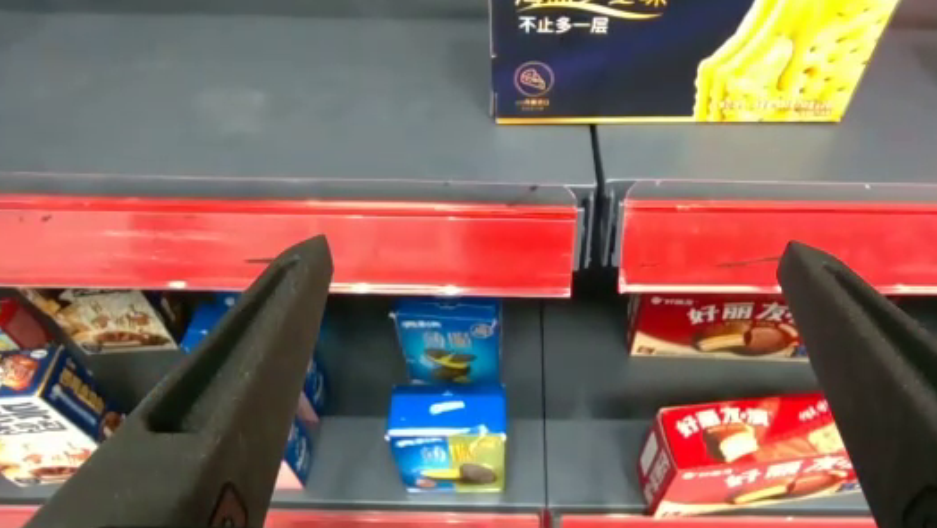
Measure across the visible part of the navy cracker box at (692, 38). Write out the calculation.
True span ≈ 15.7 cm
Endpoints: (492, 38), (878, 38)
Span in the image = 878 - 492 = 386 px
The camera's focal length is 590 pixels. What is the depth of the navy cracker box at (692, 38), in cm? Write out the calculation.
Depth = focal length × true span / span in the image = 590 × 15.7 / 386 = 24.0 cm
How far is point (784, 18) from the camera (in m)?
0.232
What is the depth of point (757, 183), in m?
0.242
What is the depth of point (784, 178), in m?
0.244
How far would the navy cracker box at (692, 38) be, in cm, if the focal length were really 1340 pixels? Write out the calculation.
Depth = focal length × true span / span in the image = 1340 × 15.7 / 386 = 54.5 cm
